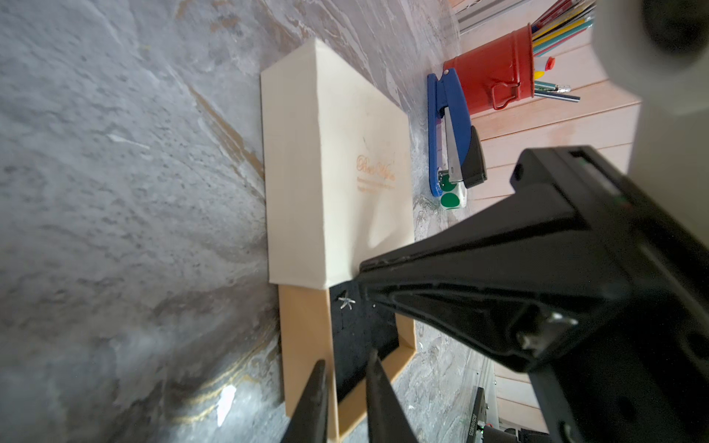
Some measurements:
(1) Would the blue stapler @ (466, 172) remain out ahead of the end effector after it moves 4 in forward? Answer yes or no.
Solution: Yes.
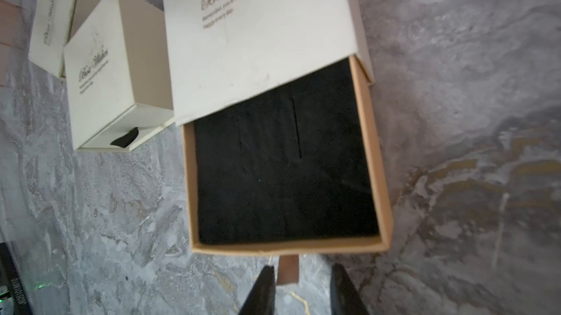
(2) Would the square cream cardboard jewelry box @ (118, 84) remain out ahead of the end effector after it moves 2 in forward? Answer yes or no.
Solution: Yes.
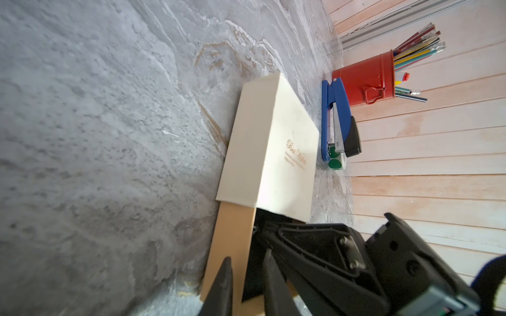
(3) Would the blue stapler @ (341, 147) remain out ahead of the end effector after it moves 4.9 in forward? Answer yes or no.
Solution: Yes.
